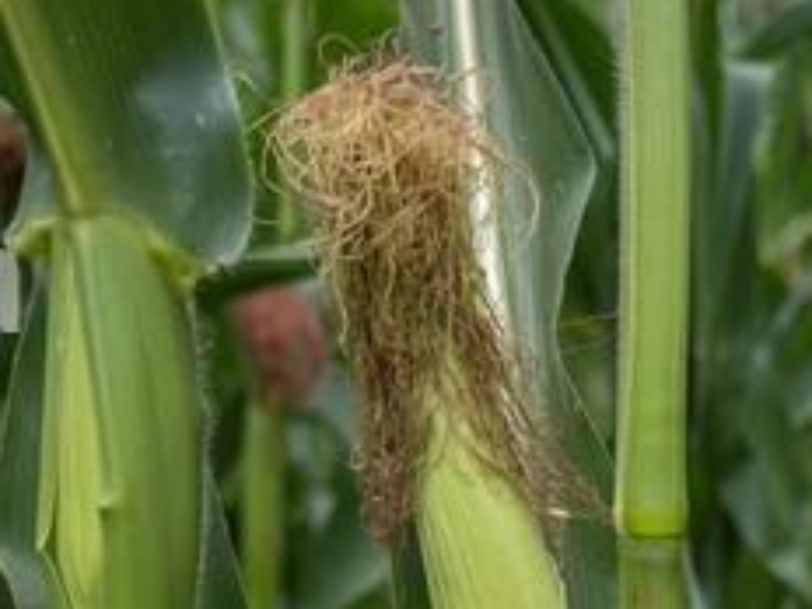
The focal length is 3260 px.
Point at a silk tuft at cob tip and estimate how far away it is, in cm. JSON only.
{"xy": [418, 281], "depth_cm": 76.5}
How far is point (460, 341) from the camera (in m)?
0.774
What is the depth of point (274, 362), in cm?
120.5
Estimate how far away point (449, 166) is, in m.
0.769
